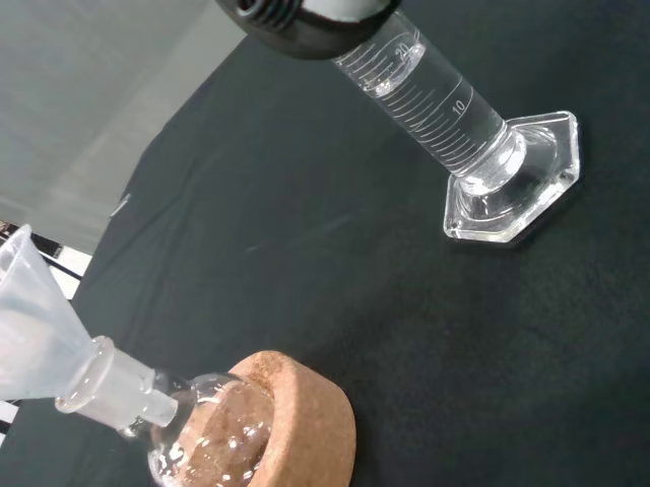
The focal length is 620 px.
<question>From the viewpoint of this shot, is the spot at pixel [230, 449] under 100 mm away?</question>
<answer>no</answer>
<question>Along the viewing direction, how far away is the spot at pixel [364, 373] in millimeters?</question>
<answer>245 mm</answer>
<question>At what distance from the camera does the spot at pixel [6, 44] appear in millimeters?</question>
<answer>1661 mm</answer>
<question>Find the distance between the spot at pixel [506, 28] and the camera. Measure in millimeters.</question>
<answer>314 mm</answer>
